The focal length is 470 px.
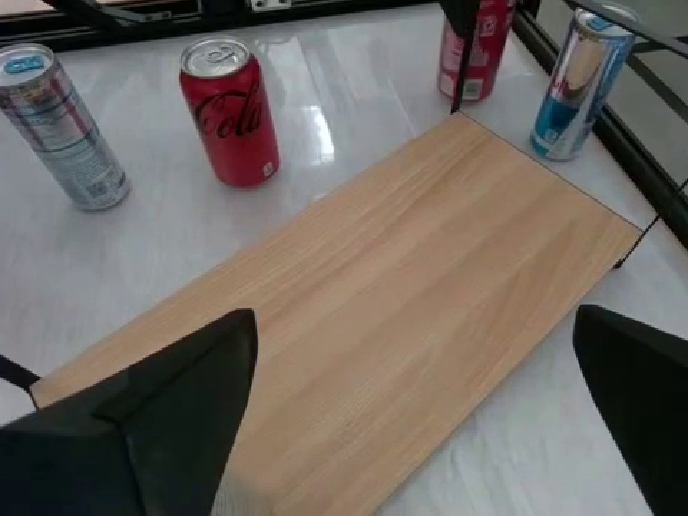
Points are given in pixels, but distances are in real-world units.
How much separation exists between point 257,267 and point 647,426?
0.969 ft

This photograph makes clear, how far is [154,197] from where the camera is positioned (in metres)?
0.459

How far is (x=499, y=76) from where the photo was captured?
1.821 feet

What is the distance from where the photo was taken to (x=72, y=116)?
1.254 feet

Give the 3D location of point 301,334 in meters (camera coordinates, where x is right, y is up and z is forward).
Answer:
(-0.028, -0.052, 0.317)

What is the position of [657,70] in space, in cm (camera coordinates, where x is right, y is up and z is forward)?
(135.9, 81.2, 192.0)

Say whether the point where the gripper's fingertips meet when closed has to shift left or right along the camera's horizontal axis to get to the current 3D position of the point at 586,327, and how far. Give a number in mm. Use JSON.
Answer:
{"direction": "right", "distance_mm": 38}

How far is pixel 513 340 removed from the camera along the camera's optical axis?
306 mm

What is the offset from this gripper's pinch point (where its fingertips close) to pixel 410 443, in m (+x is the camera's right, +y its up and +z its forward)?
(0.023, -0.092, 0.165)

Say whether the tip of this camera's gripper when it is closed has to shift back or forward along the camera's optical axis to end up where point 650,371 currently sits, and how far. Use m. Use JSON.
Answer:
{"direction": "back", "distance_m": 0.029}

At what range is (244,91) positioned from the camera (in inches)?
14.57

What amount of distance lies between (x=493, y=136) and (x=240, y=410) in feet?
1.286

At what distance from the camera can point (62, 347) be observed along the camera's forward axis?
37.0 centimetres

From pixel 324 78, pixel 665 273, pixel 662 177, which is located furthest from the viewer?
pixel 324 78

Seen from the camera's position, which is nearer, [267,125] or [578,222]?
[578,222]

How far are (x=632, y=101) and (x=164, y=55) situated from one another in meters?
1.864

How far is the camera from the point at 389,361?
0.303 metres

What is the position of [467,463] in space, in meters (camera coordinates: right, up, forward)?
(0.084, -0.139, 0.306)

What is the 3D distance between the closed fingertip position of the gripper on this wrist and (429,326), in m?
0.214

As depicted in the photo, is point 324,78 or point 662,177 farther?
point 324,78

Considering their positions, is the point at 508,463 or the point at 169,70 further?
the point at 169,70

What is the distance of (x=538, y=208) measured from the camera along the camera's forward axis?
0.371m

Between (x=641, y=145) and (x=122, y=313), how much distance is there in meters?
0.512

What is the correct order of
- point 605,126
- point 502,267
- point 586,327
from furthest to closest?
point 605,126
point 502,267
point 586,327

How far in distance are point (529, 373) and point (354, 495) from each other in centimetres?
16.2

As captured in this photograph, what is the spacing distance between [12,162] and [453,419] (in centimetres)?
50.8

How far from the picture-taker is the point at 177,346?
0.278 ft
